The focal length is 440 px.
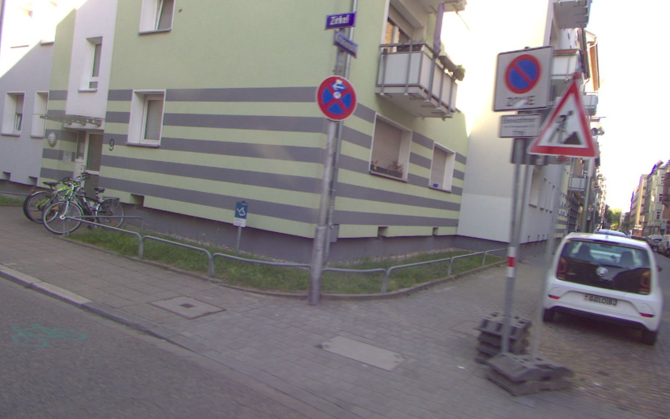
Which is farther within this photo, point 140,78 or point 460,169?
point 460,169

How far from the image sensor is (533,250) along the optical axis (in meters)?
19.7

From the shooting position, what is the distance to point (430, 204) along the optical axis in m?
13.6

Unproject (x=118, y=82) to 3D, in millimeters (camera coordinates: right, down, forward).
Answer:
(-5646, -3205, 12065)

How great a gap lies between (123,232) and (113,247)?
1.06m

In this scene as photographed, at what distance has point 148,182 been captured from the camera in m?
11.2

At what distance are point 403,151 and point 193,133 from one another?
17.6 feet

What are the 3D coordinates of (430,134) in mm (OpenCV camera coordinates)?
(2863, -2151, 12926)

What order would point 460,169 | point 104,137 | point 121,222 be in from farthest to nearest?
point 460,169
point 104,137
point 121,222

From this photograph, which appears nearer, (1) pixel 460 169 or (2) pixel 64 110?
(2) pixel 64 110

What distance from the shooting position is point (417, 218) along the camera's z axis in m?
12.8

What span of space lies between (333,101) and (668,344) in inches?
244

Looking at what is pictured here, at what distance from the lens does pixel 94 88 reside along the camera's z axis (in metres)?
13.5

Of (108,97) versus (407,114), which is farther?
(108,97)

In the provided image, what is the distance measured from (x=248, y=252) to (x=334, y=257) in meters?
1.84

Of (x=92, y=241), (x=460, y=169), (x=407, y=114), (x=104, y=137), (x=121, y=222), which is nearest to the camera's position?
(x=92, y=241)

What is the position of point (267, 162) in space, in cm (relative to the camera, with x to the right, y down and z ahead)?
(-135, -93, 913)

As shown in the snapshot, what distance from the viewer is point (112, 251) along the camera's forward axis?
8.36 metres

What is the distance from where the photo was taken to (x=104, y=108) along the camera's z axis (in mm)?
12455

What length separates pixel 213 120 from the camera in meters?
10.0

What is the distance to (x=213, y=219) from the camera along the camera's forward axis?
995cm

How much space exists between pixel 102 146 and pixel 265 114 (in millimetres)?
5607

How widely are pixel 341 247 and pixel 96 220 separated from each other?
5.49 m
